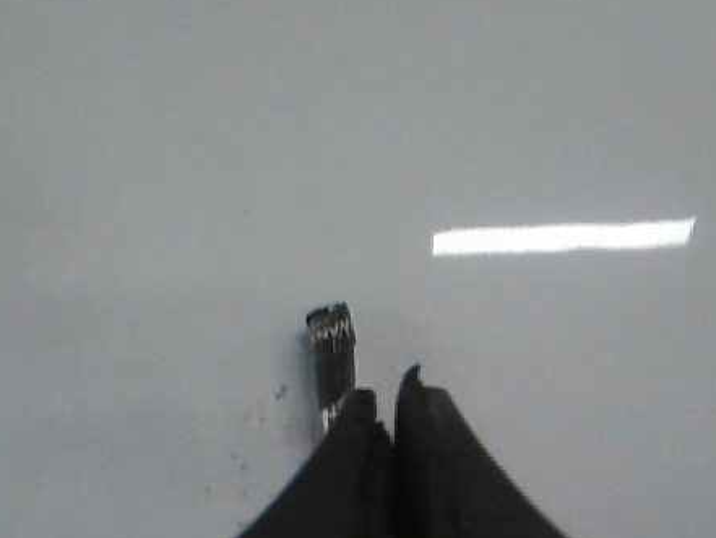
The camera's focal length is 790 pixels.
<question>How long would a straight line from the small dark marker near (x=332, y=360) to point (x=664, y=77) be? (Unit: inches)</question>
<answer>8.3</answer>
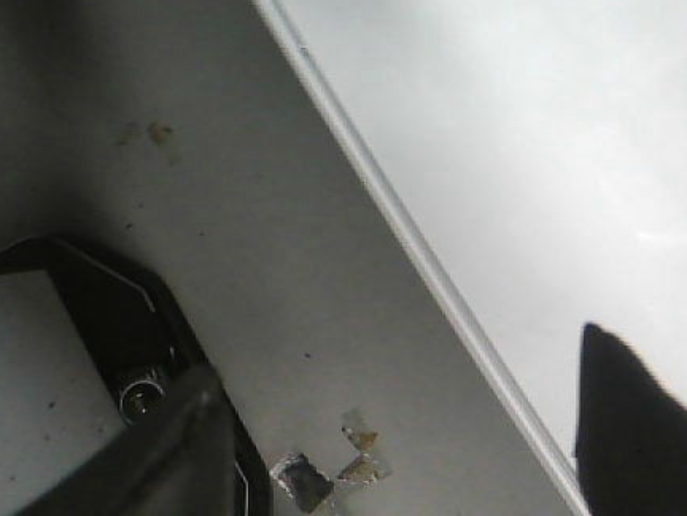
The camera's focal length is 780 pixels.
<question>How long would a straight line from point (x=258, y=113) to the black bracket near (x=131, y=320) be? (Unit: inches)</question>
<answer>14.8</answer>
